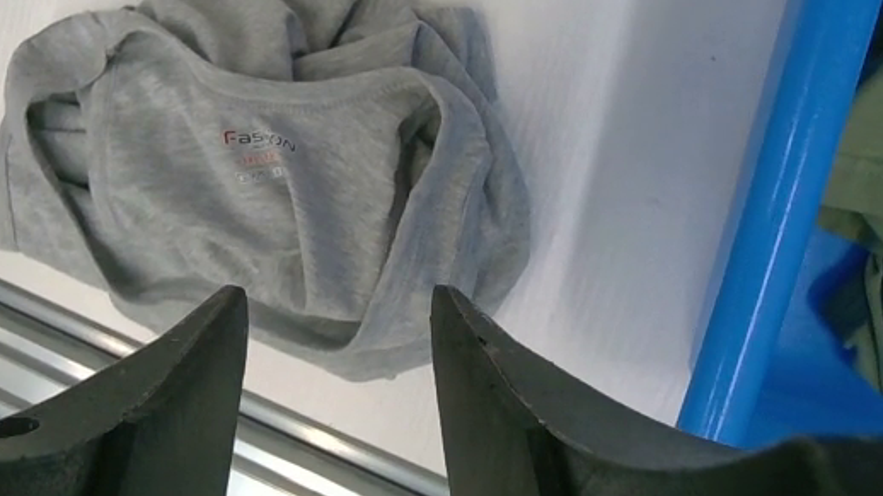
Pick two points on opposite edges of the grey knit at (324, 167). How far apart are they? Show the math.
Real span ~ 25.1 cm
Edges: (6, 87), (527, 218)
Span in pixels = sqrt((527 - 6)**2 + (218 - 87)**2) = 537 px
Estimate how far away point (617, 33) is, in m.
0.30
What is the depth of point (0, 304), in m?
0.41
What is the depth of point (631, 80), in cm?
30.4
